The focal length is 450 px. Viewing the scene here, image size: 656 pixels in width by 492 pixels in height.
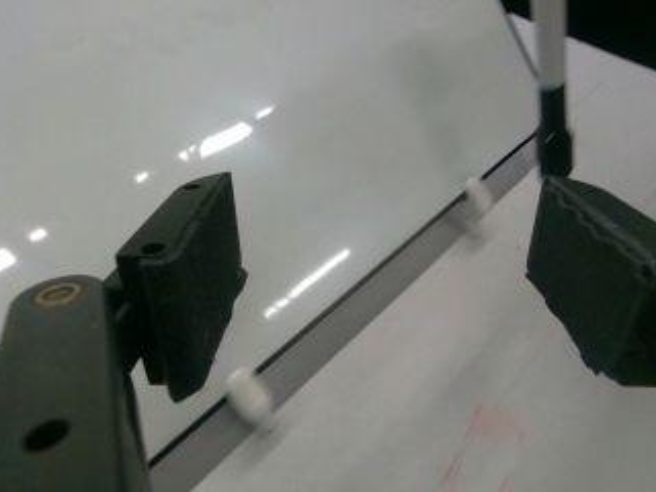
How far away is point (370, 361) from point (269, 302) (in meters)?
0.066

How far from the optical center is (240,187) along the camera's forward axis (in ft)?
0.652

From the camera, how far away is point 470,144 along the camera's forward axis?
0.269m

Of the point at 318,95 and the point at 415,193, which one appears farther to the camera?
the point at 415,193

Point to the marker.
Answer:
[548, 83]

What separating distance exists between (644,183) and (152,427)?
356 mm

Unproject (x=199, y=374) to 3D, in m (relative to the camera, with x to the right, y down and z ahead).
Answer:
(-0.024, 0.024, 0.086)

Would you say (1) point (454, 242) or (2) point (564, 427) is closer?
(2) point (564, 427)

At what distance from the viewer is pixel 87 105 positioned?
175 mm

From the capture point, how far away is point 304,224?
0.212 metres

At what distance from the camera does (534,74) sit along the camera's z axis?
1.008 feet

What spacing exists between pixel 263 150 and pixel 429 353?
0.436 feet

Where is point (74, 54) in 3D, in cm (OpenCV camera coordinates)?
(-9.6, -7.3, 17.5)

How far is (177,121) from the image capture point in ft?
0.621

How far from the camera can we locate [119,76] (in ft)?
0.594

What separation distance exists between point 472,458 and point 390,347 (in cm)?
6.5

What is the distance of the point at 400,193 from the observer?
0.786 ft

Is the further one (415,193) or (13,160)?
(415,193)
